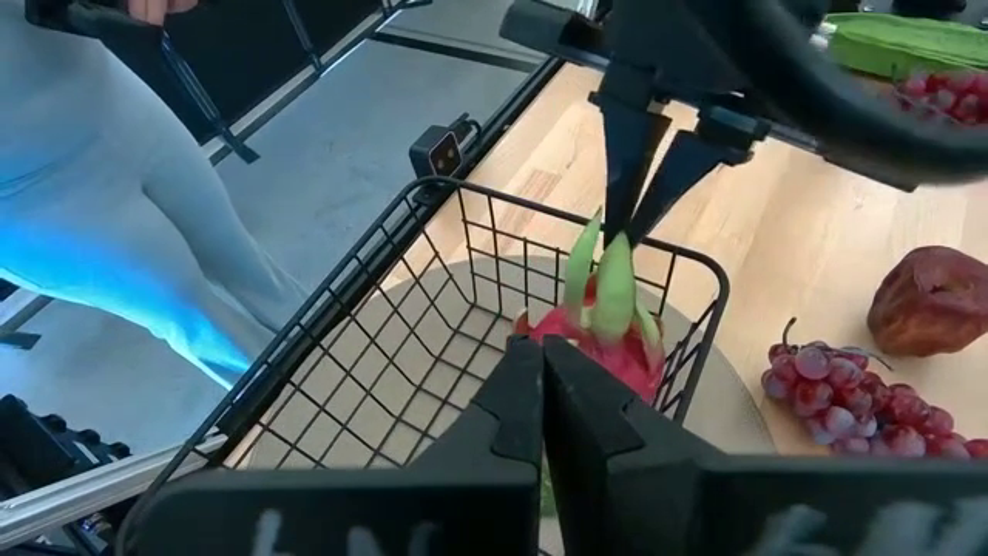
Input: Moving forward 100 mm along where it's aimed, does the hand stay short of the dark red fruit seen at <927, 301>?
Output: yes
Input: Do I correct left or right to get aligned with the dark red fruit seen at <927, 301>?
Output: right
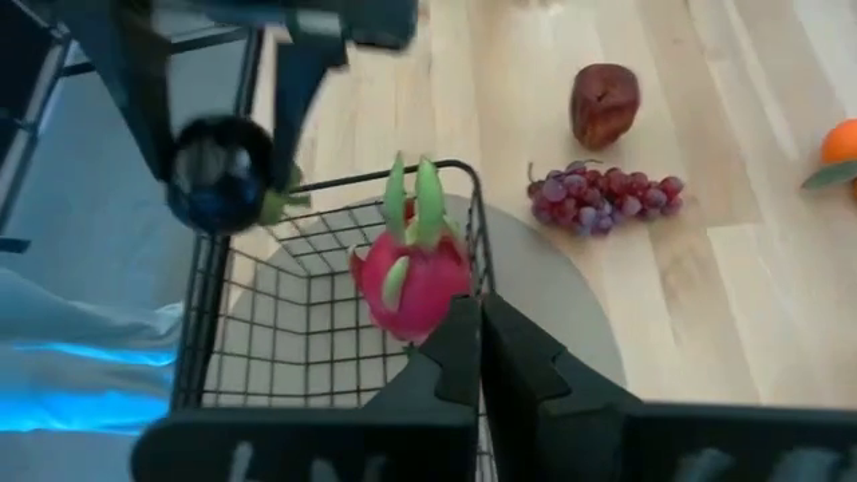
Input: Moving forward 300 mm along where it's aimed, does the hand stay short of the pink dragon fruit seen at <413, 283>?
Output: no
Input: Do I correct left or right to get aligned with the pink dragon fruit seen at <413, 283>?
Output: left
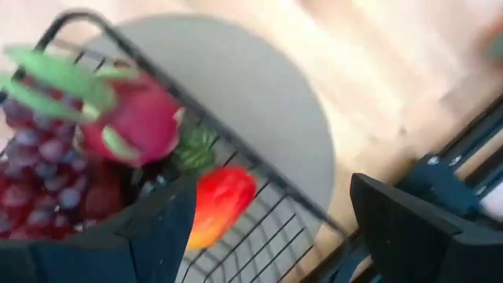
Input: Moving forward 70 mm along where it's aimed, does the hand stay short of the mango seen at <215, 202>?
Output: yes
Input: Do I correct left or right to get aligned with the mango seen at <215, 202>?
Output: left
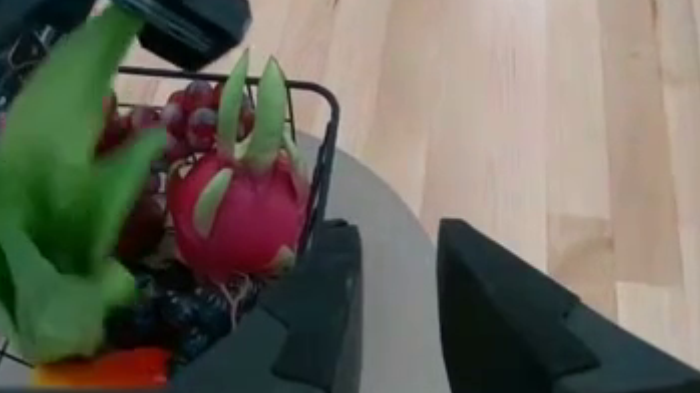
Input: Moving forward 100 mm along where it's aimed, does the hand stay short of the pink dragon fruit seen at <237, 211>?
Output: yes
Input: Do I correct left or right to get aligned with the pink dragon fruit seen at <237, 211>?
Output: left
